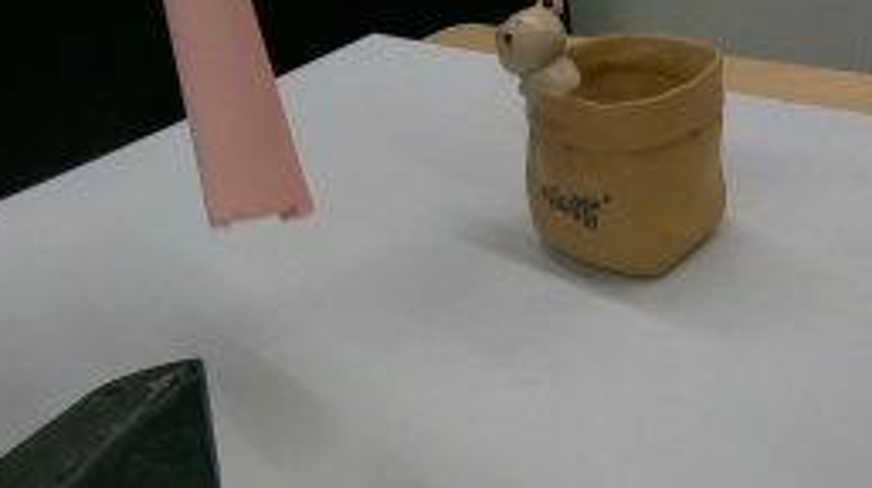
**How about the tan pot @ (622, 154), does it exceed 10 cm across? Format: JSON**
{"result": false}

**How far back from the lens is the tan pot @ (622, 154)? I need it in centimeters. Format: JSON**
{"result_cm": 27.0}

